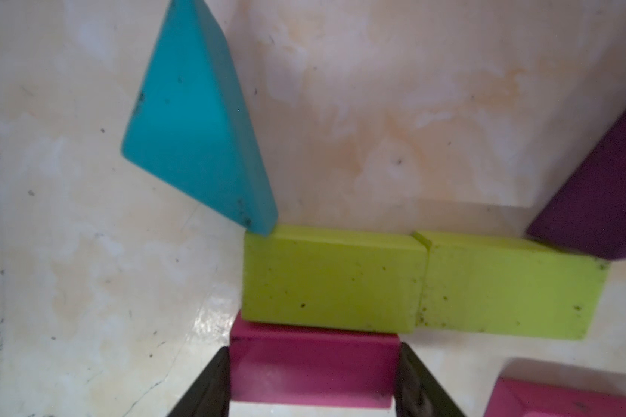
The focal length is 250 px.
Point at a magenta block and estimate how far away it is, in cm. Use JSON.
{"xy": [291, 364], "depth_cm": 8.9}
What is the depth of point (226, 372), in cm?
9.0
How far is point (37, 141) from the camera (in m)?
0.090
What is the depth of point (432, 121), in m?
0.088
